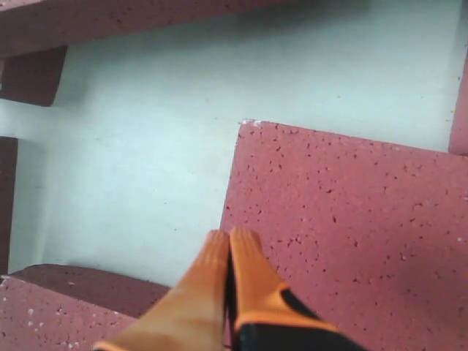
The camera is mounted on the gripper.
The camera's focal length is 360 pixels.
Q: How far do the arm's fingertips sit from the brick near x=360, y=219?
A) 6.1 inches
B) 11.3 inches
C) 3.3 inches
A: C) 3.3 inches
